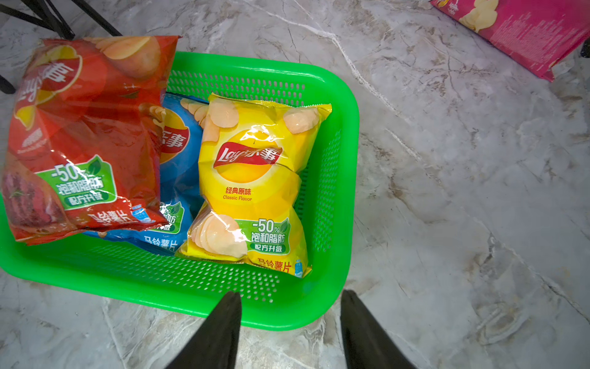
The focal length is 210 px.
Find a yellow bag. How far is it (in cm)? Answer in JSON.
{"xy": [259, 136], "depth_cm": 24.4}
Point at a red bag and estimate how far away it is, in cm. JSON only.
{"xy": [80, 178], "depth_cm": 16.1}
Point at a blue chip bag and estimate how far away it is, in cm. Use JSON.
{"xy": [181, 200], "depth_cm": 25.4}
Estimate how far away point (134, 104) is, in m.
0.190
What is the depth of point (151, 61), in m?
0.202
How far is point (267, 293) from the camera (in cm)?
21.0
